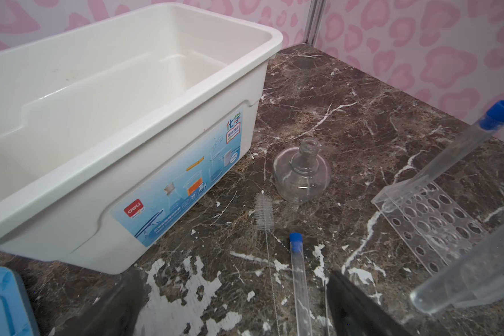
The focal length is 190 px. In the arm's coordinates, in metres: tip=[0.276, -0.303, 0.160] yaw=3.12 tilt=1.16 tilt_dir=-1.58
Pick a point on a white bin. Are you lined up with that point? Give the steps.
White bin: pixel (97, 108)
Spot straight below the gripper: (232, 317)
Gap right in the image ≈ -0.204 m
Gap up in the image ≈ 0.238 m
Image right, in the arm's axes = (cos(yaw), sin(yaw)) = (cos(3.12), sin(3.12)) = (-1.000, 0.022)
Image up, in the arm's axes = (-sin(yaw), cos(yaw)) = (-0.022, -1.000)
Move = gap right * image right + gap up * image up = -0.204 * (-1.000, 0.022) + 0.238 * (-0.022, -1.000) = (0.199, -0.242) m
Goal = tip + move = (0.276, -0.303) + (0.199, -0.242) = (0.475, -0.545) m
Length of the move = sqrt(0.199^2 + (-0.242)^2) = 0.313 m
Lined up (within 0.02 m)? 0.313 >= 0.02, so no
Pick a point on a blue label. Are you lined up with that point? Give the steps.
Blue label: pixel (149, 210)
Spot straight below the gripper: (232, 317)
Gap right in the image ≈ -0.087 m
Gap up in the image ≈ 0.079 m
Image right, in the arm's axes = (cos(yaw), sin(yaw)) = (cos(3.12), sin(3.12)) = (-1.000, 0.022)
Image up, in the arm's axes = (-sin(yaw), cos(yaw)) = (-0.022, -1.000)
Move = gap right * image right + gap up * image up = -0.087 * (-1.000, 0.022) + 0.079 * (-0.022, -1.000) = (0.085, -0.081) m
Goal = tip + move = (0.276, -0.303) + (0.085, -0.081) = (0.361, -0.384) m
Length of the move = sqrt(0.085^2 + (-0.081)^2) = 0.117 m
Lined up (within 0.02 m)? 0.117 >= 0.02, so no
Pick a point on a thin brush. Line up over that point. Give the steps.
Thin brush: pixel (263, 202)
Spot straight below the gripper: (232, 317)
Gap right in the image ≈ 0.045 m
Gap up in the image ≈ 0.123 m
Image right, in the arm's axes = (cos(yaw), sin(yaw)) = (cos(3.12), sin(3.12)) = (-1.000, 0.022)
Image up, in the arm's axes = (-sin(yaw), cos(yaw)) = (-0.022, -1.000)
Move = gap right * image right + gap up * image up = 0.045 * (-1.000, 0.022) + 0.123 * (-0.022, -1.000) = (-0.048, -0.122) m
Goal = tip + move = (0.276, -0.303) + (-0.048, -0.122) = (0.228, -0.425) m
Length of the move = sqrt((-0.048)^2 + (-0.122)^2) = 0.131 m
Lined up before the move (within 0.02 m)? 0.131 >= 0.02, so no
